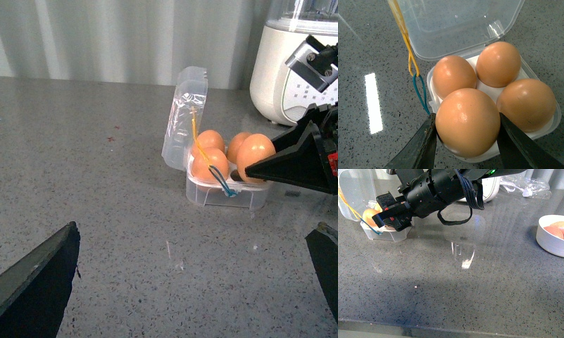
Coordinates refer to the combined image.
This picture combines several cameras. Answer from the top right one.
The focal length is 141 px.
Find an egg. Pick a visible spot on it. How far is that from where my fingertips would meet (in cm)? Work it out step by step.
Where the fingertips would meet: pixel (462, 117), depth ≈ 10.0 cm
Egg: pixel (467, 121), depth ≈ 7.5 cm
Ahead = object depth − fingertip depth = 7.5 − 10.0 = -2.5 cm
Right of the fingertips ≈ 0.1 cm
Down from the fingertips ≈ -0.4 cm
Total distance = √(ahead² + right² + down²) = √((-2.5)² + 0.1² + (-0.4)²) = 2.5 cm
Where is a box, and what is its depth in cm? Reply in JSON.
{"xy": [552, 126], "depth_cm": 10.9}
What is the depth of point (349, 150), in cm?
14.5
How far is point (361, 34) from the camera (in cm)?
24.0
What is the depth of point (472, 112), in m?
0.077
